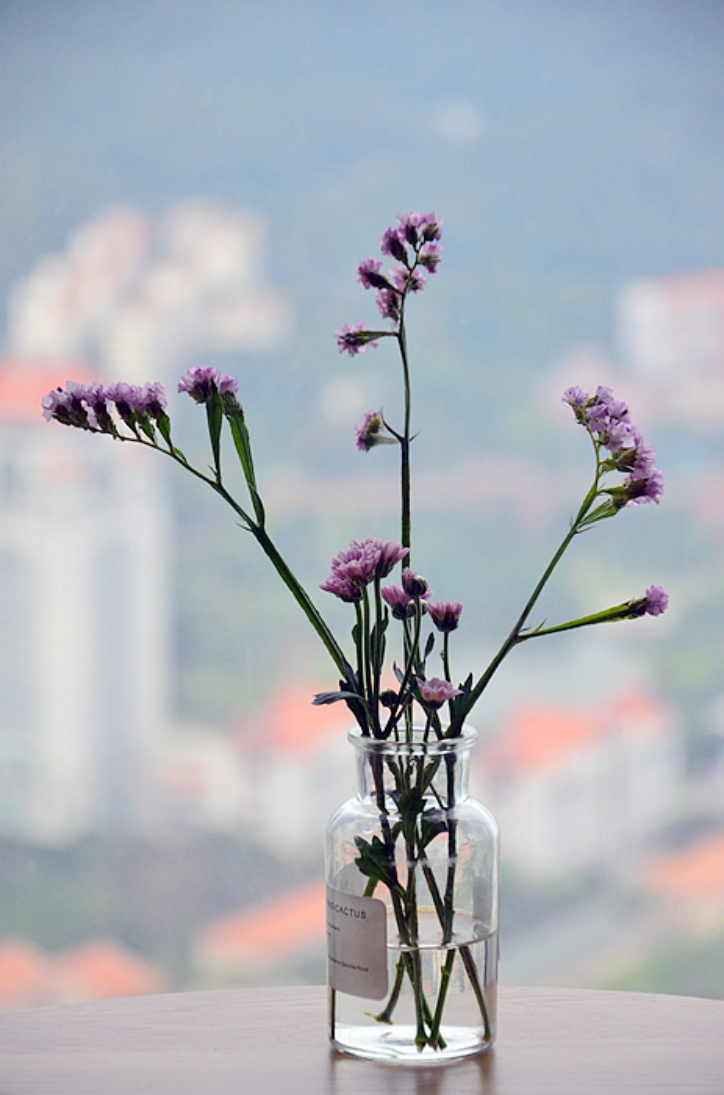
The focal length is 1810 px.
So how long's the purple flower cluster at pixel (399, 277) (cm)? 7.1
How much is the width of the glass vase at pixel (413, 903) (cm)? 7.1
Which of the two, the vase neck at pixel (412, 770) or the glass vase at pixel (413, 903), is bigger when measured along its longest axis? glass vase
